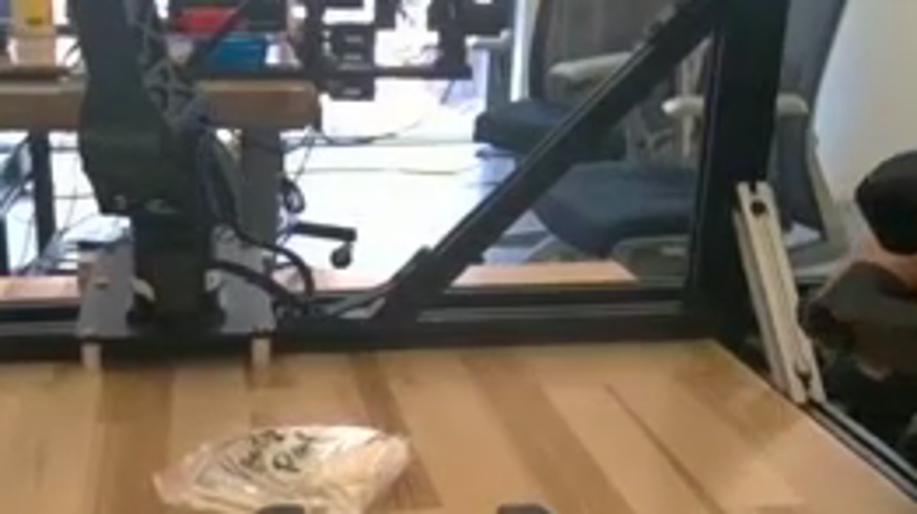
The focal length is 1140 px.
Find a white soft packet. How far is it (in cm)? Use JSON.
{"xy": [323, 466], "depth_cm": 54.5}
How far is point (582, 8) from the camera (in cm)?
314.2
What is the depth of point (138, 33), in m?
0.640
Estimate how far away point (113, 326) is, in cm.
72.6
